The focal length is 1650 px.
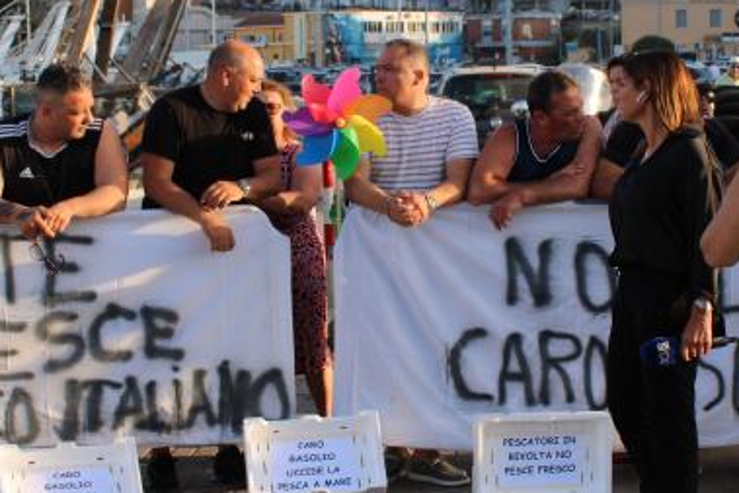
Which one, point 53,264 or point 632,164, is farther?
point 53,264

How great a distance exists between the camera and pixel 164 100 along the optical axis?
7299mm

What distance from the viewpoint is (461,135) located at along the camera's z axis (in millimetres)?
7439

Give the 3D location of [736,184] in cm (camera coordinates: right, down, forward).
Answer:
(110, -19, 494)

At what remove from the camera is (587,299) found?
7.37 meters

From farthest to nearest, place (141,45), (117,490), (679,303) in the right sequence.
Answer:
(141,45) → (117,490) → (679,303)

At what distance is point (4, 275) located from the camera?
729 cm

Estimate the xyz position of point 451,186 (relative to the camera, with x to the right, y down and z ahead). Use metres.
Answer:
(0.36, -0.27, 7.32)

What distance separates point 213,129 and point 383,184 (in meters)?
0.80

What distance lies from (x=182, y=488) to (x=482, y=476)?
1.47m

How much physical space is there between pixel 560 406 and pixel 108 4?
23.1 meters

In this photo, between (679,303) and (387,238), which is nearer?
(679,303)

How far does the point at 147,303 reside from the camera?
7.33m

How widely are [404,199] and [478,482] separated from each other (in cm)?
124

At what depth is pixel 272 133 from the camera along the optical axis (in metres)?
7.51

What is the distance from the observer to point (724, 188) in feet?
19.7

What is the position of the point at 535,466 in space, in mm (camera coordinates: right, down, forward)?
(705, 936, 7039)

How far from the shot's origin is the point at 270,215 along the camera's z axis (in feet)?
24.8

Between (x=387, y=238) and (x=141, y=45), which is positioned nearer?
(x=387, y=238)

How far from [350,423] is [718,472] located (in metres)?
1.70

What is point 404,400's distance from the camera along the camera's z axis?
7.42 m

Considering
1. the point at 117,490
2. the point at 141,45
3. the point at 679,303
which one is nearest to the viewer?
the point at 679,303

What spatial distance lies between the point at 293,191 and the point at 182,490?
1.44 meters
